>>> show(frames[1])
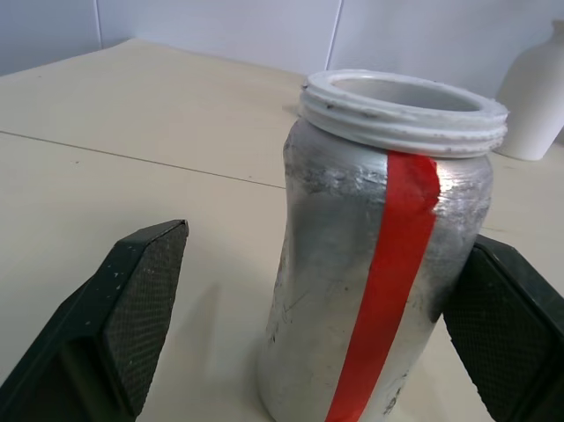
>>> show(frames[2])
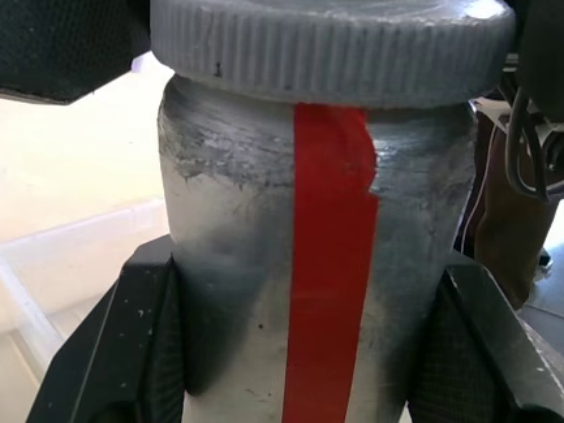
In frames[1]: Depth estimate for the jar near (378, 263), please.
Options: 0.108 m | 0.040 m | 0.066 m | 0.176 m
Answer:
0.066 m
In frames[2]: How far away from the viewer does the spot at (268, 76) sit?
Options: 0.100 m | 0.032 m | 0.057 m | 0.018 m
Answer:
0.057 m
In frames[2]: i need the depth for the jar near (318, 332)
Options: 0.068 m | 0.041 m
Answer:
0.068 m
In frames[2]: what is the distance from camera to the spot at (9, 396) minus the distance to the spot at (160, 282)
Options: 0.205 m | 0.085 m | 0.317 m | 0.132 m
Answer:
0.132 m
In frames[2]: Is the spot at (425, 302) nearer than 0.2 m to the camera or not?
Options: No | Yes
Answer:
Yes
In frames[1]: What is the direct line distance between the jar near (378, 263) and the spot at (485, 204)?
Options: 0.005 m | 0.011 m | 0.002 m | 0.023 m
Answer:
0.023 m
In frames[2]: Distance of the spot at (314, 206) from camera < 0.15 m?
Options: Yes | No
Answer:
Yes
